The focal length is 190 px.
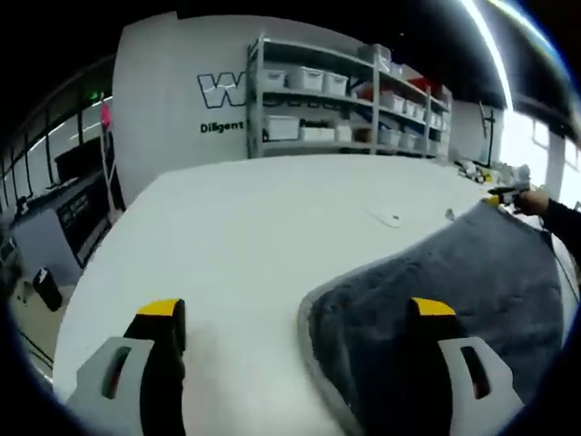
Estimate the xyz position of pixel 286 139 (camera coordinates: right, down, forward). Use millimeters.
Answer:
(-86, -892, 2085)

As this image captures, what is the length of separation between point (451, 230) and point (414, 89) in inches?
131.63

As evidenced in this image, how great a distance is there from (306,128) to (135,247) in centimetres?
224.0

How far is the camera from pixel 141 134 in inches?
60.18

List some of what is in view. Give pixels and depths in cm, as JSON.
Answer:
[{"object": "grey towel", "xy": [436, 272], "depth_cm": 16.1}, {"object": "white tabletop", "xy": [236, 228], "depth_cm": 25.0}]

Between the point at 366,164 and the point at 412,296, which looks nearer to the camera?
the point at 412,296

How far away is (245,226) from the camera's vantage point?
0.26 meters

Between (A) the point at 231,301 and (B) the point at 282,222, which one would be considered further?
(B) the point at 282,222

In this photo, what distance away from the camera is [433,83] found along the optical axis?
3.05m

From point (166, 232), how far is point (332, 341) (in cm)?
25.0

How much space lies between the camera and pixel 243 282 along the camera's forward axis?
0.16 metres

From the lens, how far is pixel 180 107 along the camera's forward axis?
167.3 centimetres

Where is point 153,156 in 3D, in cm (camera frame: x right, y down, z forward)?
(-163.0, -70.6, 172.9)

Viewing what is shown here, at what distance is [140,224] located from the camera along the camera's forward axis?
0.817ft

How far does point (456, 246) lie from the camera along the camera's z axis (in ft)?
0.66

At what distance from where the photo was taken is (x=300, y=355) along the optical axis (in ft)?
0.34

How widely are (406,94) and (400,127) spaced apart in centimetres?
73.0

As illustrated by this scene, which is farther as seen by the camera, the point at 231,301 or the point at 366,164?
the point at 366,164
